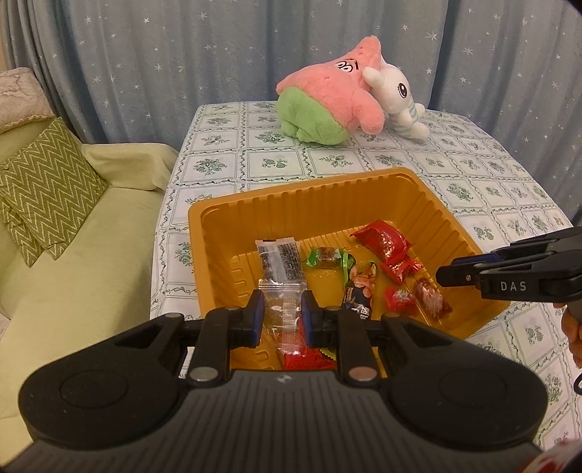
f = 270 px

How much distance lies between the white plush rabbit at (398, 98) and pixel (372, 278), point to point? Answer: The white plush rabbit at (398, 98) and pixel (372, 278) sit about 350 mm from each other.
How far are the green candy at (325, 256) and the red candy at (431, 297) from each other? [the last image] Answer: The distance separating the green candy at (325, 256) and the red candy at (431, 297) is roughly 122 mm.
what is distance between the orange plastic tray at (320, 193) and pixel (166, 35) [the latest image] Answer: A straight line from the orange plastic tray at (320, 193) to pixel (166, 35) would be 761 mm long.
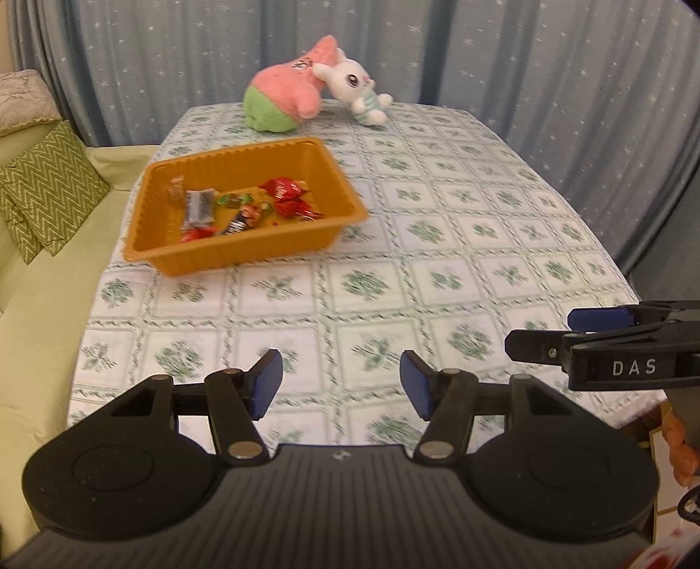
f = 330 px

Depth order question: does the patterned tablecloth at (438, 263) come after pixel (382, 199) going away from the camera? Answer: no
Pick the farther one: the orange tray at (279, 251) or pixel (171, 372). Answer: For the orange tray at (279, 251) versus pixel (171, 372), the deeper object is the orange tray at (279, 251).
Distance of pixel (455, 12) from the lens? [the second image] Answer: Relative to the camera, pixel (455, 12) sits at a depth of 649 mm.
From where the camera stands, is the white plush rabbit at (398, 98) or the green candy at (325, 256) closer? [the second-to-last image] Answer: Out of the white plush rabbit at (398, 98) and the green candy at (325, 256), closest to the camera is the green candy.
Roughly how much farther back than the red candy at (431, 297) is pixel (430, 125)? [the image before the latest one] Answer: The front-to-back separation from the red candy at (431, 297) back to pixel (430, 125) is 325 mm.
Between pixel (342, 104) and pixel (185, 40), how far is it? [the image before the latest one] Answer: The vector from pixel (185, 40) to pixel (342, 104) has a length of 594 mm.
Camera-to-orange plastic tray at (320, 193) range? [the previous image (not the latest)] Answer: In camera coordinates, the orange plastic tray at (320, 193) has a depth of 291 mm.
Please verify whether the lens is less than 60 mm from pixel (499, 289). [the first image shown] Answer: no
